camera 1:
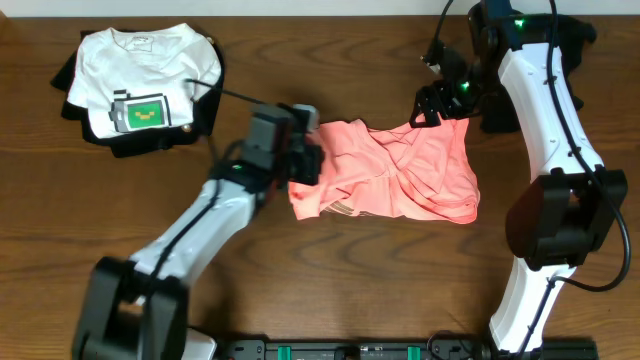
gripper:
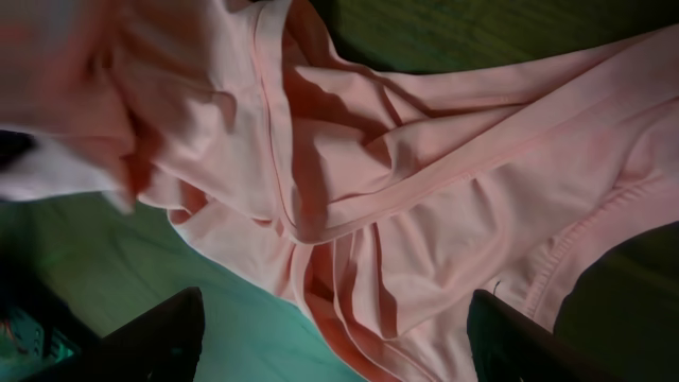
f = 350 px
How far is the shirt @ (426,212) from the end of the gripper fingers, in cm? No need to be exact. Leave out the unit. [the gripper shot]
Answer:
14
